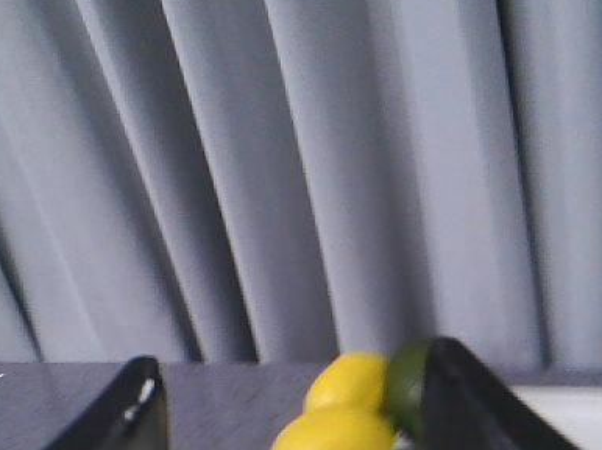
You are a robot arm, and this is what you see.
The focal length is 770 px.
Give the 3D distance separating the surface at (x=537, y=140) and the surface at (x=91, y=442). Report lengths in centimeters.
52.4 cm.

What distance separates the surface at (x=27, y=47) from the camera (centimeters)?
66.4 cm.

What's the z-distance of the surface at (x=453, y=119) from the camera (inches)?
22.1 in.

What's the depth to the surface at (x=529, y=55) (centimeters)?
54.2 cm.

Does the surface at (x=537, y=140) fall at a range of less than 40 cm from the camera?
No.

